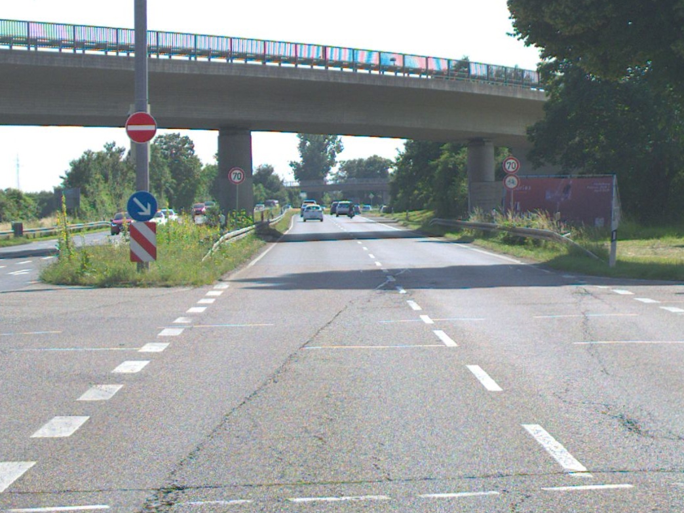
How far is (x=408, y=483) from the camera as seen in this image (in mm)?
12250

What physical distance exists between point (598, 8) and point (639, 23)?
269 cm

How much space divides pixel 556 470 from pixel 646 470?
513mm

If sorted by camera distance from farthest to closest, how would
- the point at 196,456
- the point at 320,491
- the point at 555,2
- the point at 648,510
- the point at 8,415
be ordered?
the point at 555,2 > the point at 8,415 > the point at 196,456 > the point at 320,491 > the point at 648,510

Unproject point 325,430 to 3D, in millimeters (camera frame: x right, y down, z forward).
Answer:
(-115, 1176, 15261)

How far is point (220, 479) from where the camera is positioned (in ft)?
40.8

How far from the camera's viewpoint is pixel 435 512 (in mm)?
11172

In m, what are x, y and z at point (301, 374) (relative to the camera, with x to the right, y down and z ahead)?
(-0.36, 1.06, 20.39)

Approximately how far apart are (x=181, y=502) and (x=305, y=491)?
72 cm

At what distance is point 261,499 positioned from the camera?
11.6 m

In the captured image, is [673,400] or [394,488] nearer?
[394,488]

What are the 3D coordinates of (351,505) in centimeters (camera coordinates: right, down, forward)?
(5, 126, 1143)

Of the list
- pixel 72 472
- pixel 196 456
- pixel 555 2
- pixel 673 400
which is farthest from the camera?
pixel 555 2

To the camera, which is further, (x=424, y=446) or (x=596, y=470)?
(x=424, y=446)

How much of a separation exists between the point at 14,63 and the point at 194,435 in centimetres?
6305

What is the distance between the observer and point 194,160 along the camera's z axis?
4286 centimetres

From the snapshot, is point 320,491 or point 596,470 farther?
point 596,470

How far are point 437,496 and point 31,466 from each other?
8.73 feet

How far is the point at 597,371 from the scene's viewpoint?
2057 centimetres

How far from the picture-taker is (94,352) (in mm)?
23267

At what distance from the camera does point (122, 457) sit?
1359 cm

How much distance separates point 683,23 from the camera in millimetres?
54129

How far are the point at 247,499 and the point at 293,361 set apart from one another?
10539 millimetres
